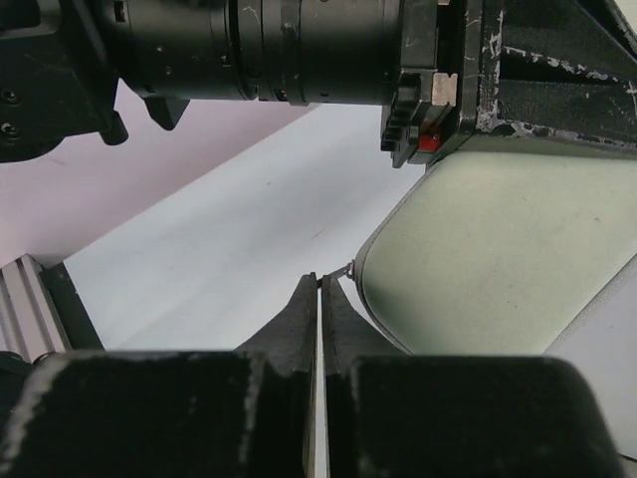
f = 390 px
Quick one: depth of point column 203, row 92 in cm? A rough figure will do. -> 15 centimetres
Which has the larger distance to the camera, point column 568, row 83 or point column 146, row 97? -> point column 146, row 97
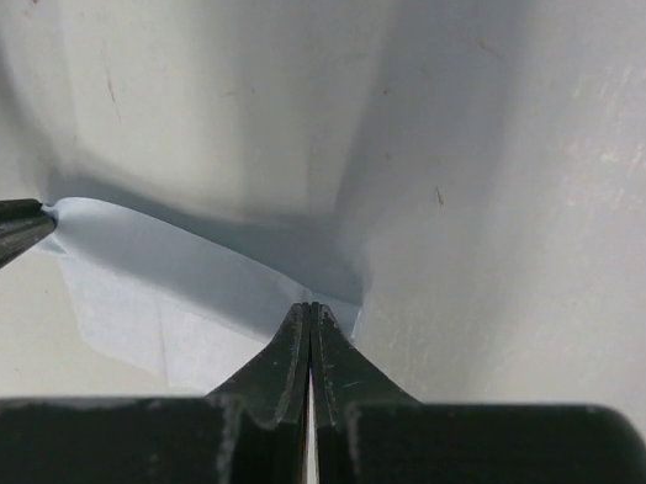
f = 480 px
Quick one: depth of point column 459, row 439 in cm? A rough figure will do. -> 3 centimetres
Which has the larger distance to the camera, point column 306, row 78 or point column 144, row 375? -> point column 144, row 375
